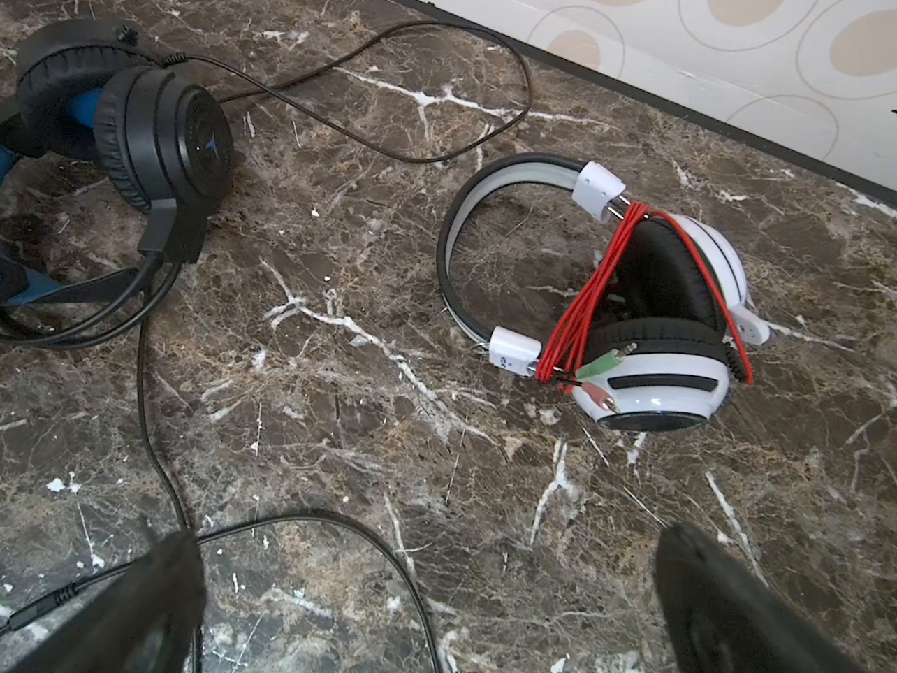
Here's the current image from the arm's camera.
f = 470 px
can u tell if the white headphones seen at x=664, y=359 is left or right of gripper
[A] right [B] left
A
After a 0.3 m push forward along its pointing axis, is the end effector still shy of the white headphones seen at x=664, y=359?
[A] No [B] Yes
A
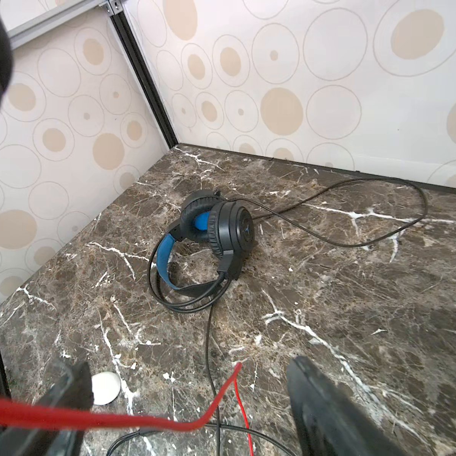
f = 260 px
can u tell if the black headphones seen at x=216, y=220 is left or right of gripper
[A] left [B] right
B
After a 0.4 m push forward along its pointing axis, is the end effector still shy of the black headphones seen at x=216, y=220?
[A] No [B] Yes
A
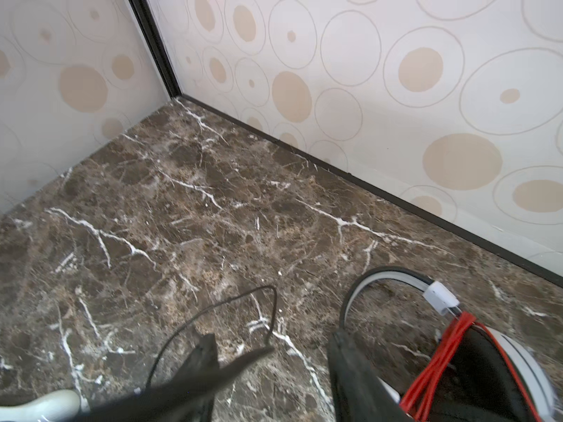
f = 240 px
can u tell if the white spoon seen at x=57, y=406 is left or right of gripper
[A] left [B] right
A
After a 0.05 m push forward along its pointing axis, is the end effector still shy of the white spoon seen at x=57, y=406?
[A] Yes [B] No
A
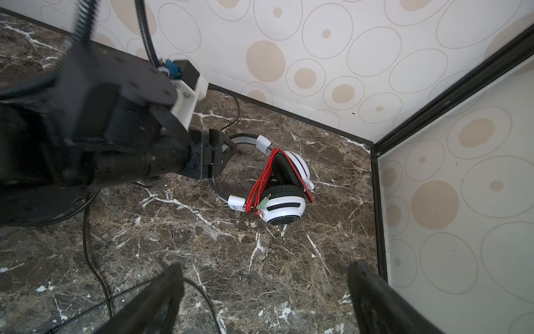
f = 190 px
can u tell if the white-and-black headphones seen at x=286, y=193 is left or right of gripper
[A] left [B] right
B
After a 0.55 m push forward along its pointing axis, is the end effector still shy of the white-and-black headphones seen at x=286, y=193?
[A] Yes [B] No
B
